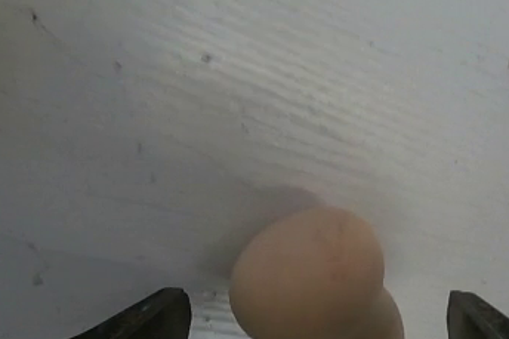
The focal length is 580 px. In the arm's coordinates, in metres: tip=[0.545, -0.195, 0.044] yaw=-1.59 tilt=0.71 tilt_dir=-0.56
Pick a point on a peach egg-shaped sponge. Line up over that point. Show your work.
Peach egg-shaped sponge: pixel (318, 301)
Going straight down, the gripper lands at: (315, 301)
Offset right in the image ≈ -0.006 m
Offset up in the image ≈ 0.007 m
Image right, in the arm's axes = (cos(yaw), sin(yaw)) = (cos(-1.59), sin(-1.59)) = (-0.019, -1.000)
Image up, in the arm's axes = (-sin(yaw), cos(yaw)) = (1.000, -0.019)
Move = offset right × image right + offset up × image up = -0.006 × (-0.019, -1.000) + 0.007 × (1.000, -0.019) = (0.007, 0.006) m
New position = tip + move = (0.545, -0.195) + (0.007, 0.006) = (0.552, -0.189) m
Length of the move = √(0.007² + 0.006²) = 0.009 m
Lined up before moving (within 0.02 m)? 0.009 < 0.02, so yes
